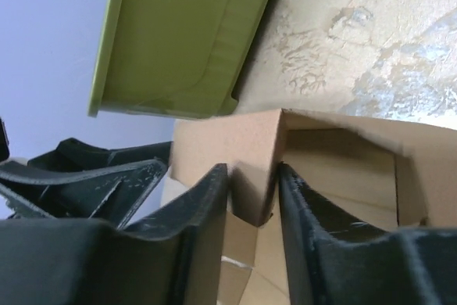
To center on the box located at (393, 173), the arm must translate right.
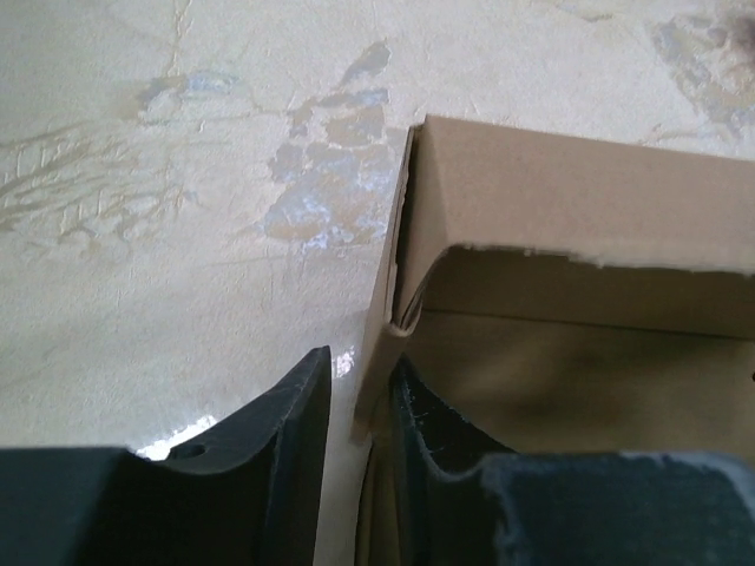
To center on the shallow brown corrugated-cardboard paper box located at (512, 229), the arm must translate right.
